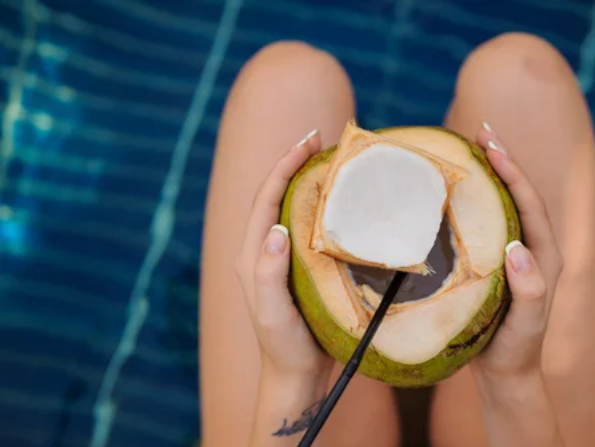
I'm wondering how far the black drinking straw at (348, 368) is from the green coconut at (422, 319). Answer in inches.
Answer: 2.6 inches
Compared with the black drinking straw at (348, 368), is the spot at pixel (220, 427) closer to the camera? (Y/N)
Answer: N
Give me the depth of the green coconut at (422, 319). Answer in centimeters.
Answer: 70.7 centimeters
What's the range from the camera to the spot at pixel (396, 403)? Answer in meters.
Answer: 0.952 meters
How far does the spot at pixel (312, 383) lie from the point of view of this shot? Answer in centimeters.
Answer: 77.7 centimeters
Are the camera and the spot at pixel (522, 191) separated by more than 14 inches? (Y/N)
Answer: Y
